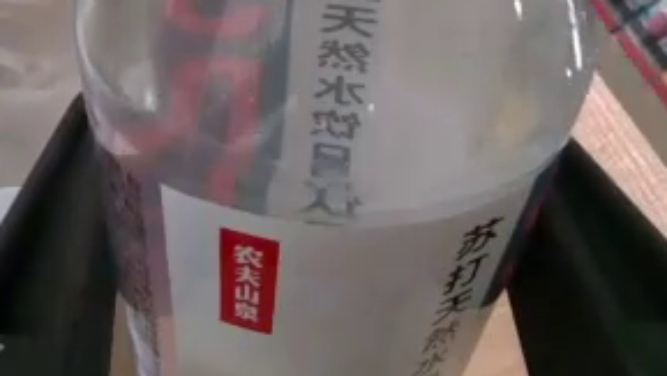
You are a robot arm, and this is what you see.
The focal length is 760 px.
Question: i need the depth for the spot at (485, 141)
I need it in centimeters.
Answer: 8.1 centimeters

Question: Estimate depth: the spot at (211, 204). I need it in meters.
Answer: 0.080 meters

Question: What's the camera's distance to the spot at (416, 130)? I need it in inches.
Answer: 3.0 inches

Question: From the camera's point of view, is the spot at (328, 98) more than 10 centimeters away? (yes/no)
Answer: No

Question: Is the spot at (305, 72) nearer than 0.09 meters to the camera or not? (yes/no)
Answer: Yes

